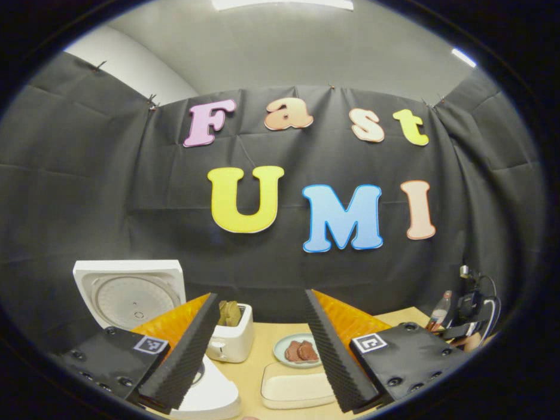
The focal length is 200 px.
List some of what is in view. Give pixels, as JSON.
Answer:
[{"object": "pale board", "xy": [296, 389]}, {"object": "white rice cooker", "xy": [209, 401]}]

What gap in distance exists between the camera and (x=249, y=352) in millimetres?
504

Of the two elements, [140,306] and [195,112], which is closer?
[140,306]

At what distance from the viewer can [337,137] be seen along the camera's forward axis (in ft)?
2.82

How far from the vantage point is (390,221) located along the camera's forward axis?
2.599 feet

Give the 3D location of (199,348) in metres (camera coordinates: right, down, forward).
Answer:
(-0.046, 0.096, 0.079)

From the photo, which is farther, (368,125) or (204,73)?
(204,73)

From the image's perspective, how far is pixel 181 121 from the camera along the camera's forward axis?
0.94 metres

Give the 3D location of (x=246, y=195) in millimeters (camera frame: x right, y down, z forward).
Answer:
(-152, -77, 869)

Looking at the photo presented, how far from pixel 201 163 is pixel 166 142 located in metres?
0.31

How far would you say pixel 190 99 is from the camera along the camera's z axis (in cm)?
96.8

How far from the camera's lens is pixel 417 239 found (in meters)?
0.76

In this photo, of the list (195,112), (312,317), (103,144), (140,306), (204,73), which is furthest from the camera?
(204,73)

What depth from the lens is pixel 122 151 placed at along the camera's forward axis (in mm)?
769

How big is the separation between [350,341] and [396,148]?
1057mm

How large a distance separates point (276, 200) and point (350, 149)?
1.518ft

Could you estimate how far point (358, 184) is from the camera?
32.82 inches

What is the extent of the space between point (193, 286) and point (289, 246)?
53.1 cm
